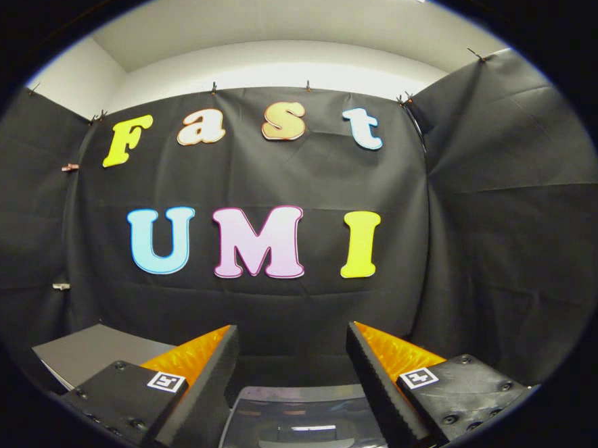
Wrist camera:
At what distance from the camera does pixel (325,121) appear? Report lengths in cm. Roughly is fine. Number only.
92
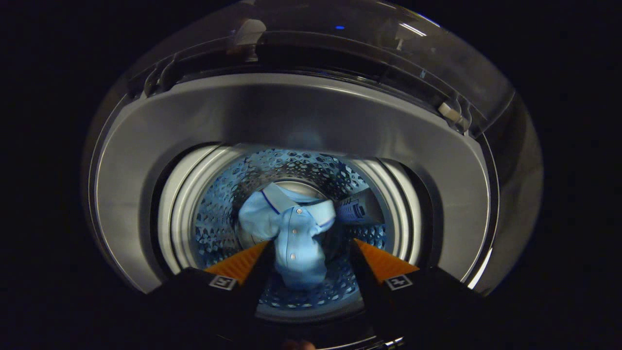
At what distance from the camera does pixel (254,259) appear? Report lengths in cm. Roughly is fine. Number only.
11
